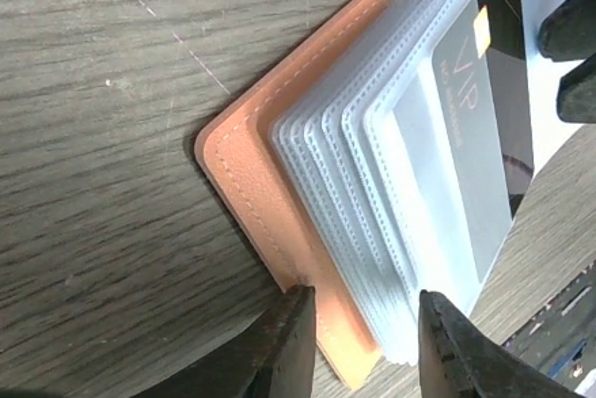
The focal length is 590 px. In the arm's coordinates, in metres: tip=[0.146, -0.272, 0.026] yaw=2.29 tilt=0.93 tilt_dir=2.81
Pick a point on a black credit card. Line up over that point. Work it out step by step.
Black credit card: at (507, 48)
Spot straight below the gripper: (363, 298)
Error right in the picture ≈ 0.055 m
Error up in the picture ≈ 0.055 m
Picture right, in the arm's axes = (cos(yaw), sin(yaw)) = (cos(2.29), sin(2.29)) = (-0.659, 0.752)
Picture up, in the arm's axes = (-sin(yaw), cos(yaw)) = (-0.752, -0.659)
Move = error right × picture right + error up × picture up = 0.055 × (-0.659, 0.752) + 0.055 × (-0.752, -0.659) = (-0.078, 0.005) m
New position = tip + move = (0.146, -0.272) + (-0.078, 0.005) = (0.068, -0.267) m
Length of the move = √((-0.078)² + 0.005²) = 0.078 m
Lined up to begin with (within 0.02 m)? 0.078 ≥ 0.02, so no
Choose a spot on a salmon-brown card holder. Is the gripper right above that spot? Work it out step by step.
Salmon-brown card holder: at (253, 163)
Spot straight below the gripper: (363, 298)
Error right in the picture ≈ -0.022 m
Error up in the picture ≈ 0.040 m
Picture right, in the arm's axes = (cos(yaw), sin(yaw)) = (cos(2.29), sin(2.29)) = (-0.659, 0.752)
Picture up, in the arm's axes = (-sin(yaw), cos(yaw)) = (-0.752, -0.659)
Move = error right × picture right + error up × picture up = -0.022 × (-0.659, 0.752) + 0.040 × (-0.752, -0.659) = (-0.016, -0.043) m
New position = tip + move = (0.146, -0.272) + (-0.016, -0.043) = (0.130, -0.315) m
Length of the move = √((-0.016)² + (-0.043)²) = 0.046 m
Lined up (within 0.02 m)? 0.046 ≥ 0.02, so no
